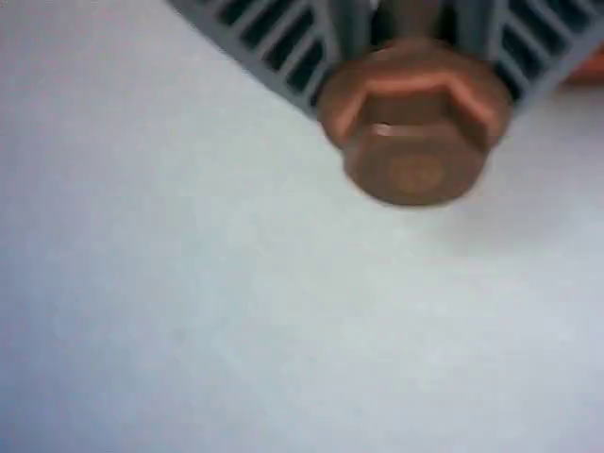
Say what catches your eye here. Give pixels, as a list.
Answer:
- bolt (412, 132)

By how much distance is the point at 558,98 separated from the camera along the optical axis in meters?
0.127
